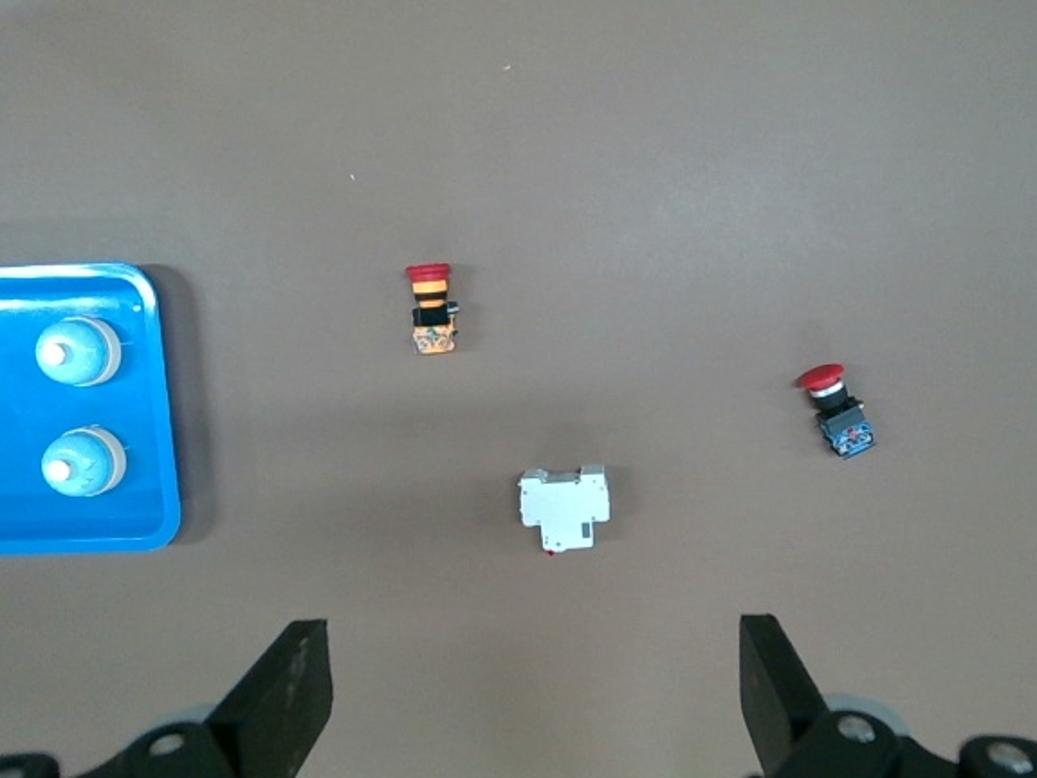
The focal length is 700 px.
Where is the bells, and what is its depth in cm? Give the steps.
Location: (78, 352)
Endpoints: (78, 318), (78, 385)
Size in pixels = 385 - 318 = 67 px
Real size: about 6.0 cm
Distance = focal length * real size / size in pixels = 700 * 6.0 / 67 = 62.7 cm
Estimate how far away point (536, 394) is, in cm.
63.9
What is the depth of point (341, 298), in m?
0.635
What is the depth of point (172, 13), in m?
0.611
